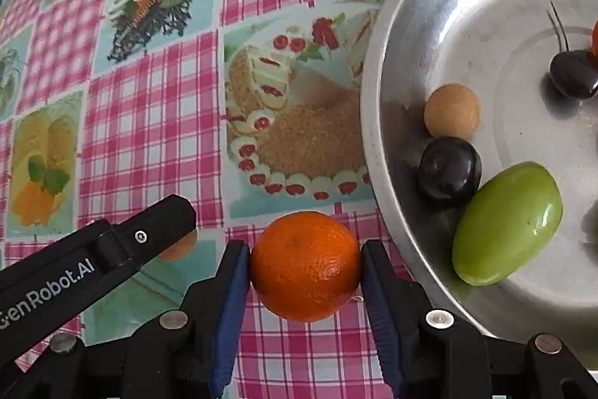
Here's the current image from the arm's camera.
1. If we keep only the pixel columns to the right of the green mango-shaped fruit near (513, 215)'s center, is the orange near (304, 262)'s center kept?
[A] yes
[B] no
B
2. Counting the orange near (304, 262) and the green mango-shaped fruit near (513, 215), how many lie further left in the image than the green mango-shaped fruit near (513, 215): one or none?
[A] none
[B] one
B
